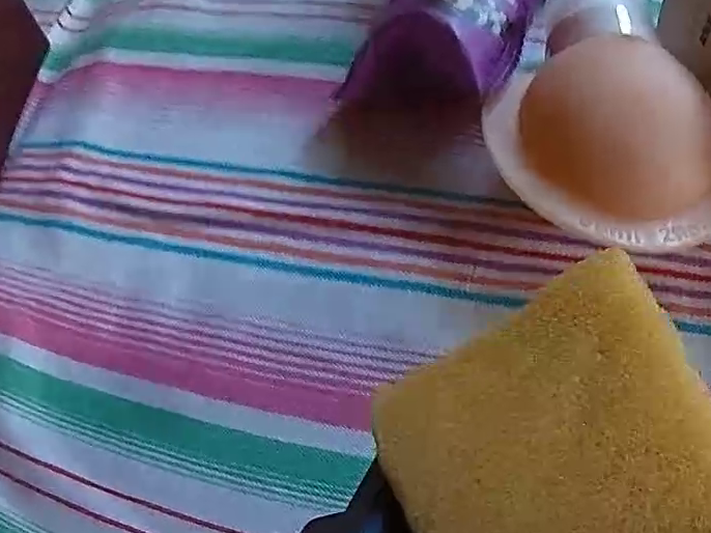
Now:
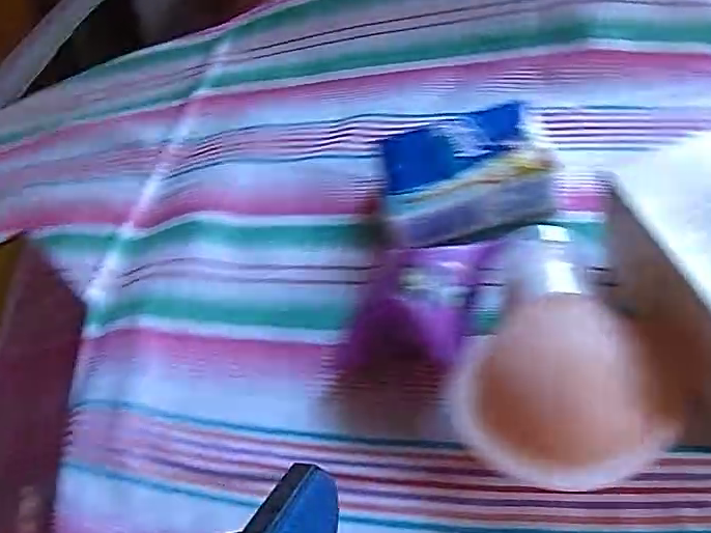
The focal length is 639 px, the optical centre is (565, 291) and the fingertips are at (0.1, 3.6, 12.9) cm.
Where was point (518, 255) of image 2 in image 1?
out of view
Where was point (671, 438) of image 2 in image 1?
out of view
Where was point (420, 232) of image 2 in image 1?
out of view
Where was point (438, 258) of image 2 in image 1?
out of view
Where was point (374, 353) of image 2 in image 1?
[384, 89]
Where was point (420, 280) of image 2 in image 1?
out of view
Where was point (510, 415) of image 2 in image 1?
[556, 151]
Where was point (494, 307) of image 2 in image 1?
[533, 57]
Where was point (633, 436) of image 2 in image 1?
[698, 196]
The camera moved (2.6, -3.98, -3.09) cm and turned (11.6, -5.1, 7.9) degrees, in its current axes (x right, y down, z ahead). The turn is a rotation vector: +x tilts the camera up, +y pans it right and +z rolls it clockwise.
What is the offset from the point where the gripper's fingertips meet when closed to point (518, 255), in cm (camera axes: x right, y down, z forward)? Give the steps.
In image 1: out of view, so can't triangulate
Depth ~ 22.3 cm
Right of the camera = (x - centre x) * depth / focal length = (518 - 565) * 22.3 / 639 = -1.6 cm
Down from the camera = (y - centre y) * depth / focal length = (255 - 291) * 22.3 / 639 = -1.3 cm
From the fingertips = (right, down, depth) - fingertips = (-1.6, -1.3, 22.3) - (0.1, 3.6, 12.9) = (-1.7, -4.9, 9.4) cm
Between the fingers? no
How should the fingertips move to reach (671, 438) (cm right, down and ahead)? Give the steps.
In image 1: out of view, so can't triangulate
Depth ~ 19.0 cm
Right of the camera = (x - centre x) * depth / focal length = (671 - 565) * 19.0 / 639 = 3.2 cm
Down from the camera = (y - centre y) * depth / focal length = (438 - 291) * 19.0 / 639 = 4.4 cm
From the fingertips = (right, down, depth) - fingertips = (3.2, 4.4, 19.0) - (0.1, 3.6, 12.9) = (3.1, 0.8, 6.1) cm
Between the fingers? no
